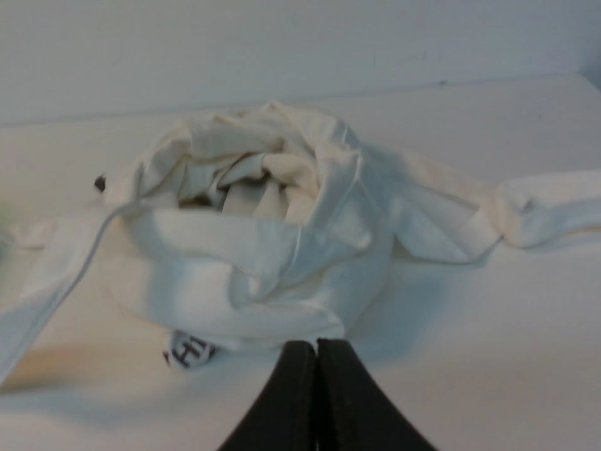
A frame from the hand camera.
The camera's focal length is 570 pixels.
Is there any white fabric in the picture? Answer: Yes, there is.
Farther one, the bag at 261,238 or the point at 278,49? Answer: I'd go with the point at 278,49.
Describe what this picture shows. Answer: A crumpled white cloth item with long straps lies on a pale surface, with a small black-and-white patterned object by its lower edge and a dark gripper at the bottom of the view.
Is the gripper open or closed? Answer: The gripper looks closed, with its dark fingers together.
